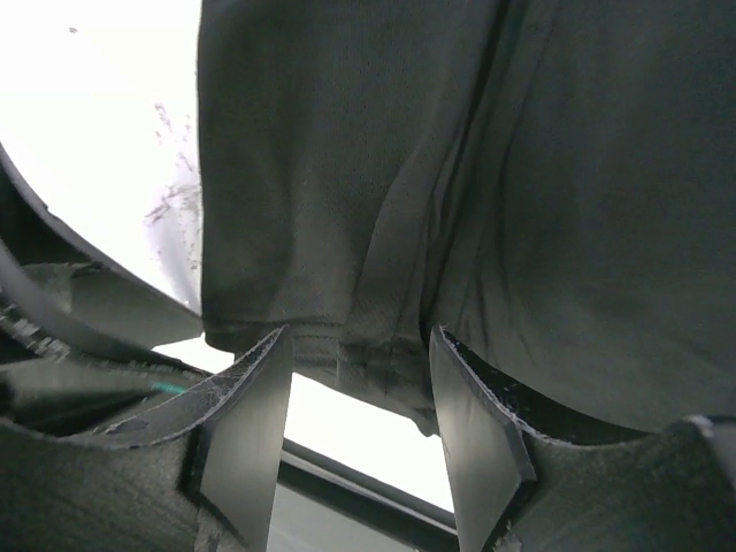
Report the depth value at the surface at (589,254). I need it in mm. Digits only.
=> 145
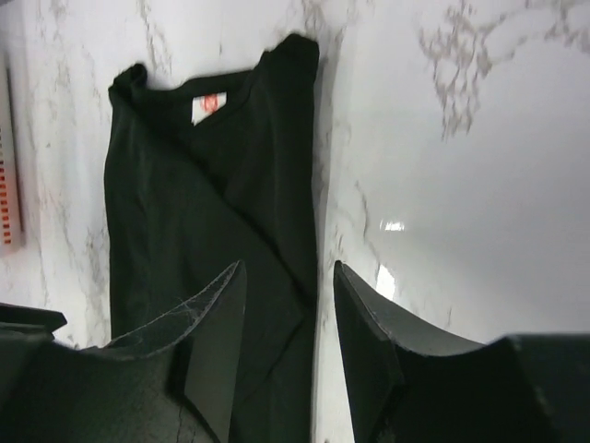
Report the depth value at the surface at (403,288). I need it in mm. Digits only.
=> 171
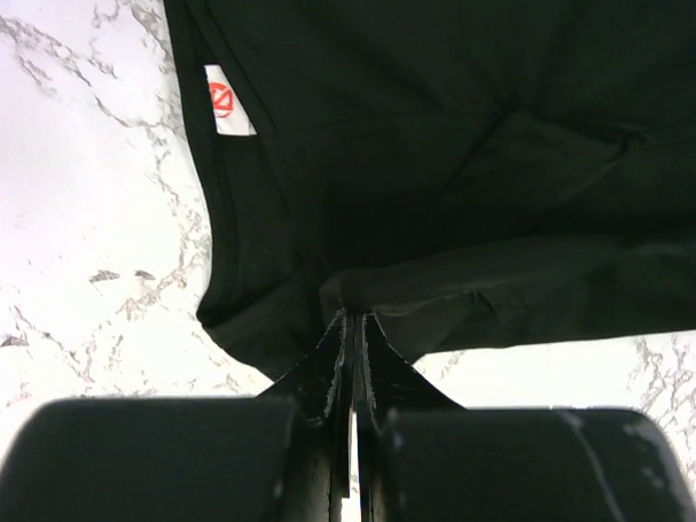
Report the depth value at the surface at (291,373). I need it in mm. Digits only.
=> 93
